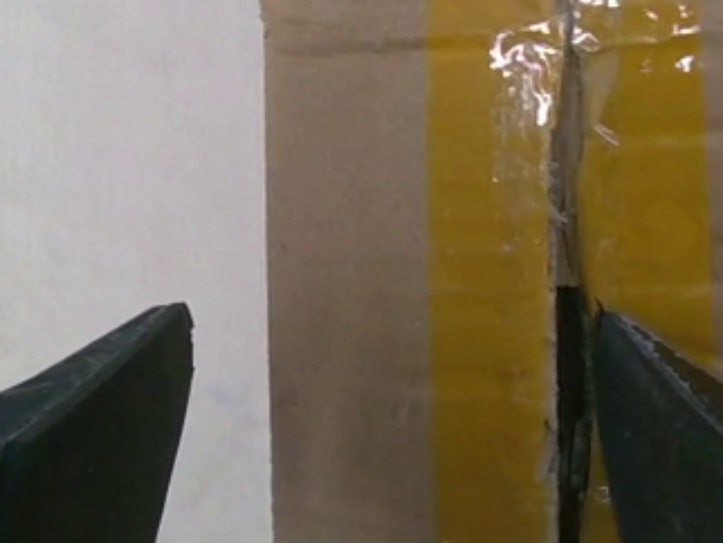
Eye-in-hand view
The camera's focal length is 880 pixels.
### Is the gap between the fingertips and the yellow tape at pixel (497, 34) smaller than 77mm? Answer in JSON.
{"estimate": true}

